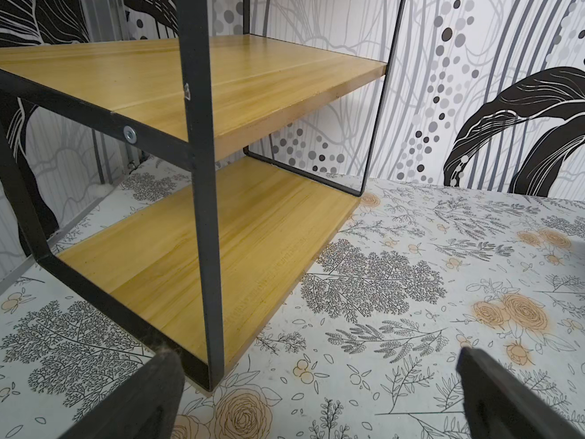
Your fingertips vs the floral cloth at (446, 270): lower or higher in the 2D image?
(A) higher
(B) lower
B
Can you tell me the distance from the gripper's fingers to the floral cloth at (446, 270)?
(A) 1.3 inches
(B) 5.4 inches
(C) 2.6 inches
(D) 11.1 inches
D
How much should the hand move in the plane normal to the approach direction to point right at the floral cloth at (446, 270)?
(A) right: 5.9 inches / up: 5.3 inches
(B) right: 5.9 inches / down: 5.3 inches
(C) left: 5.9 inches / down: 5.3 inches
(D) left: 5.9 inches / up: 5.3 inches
B
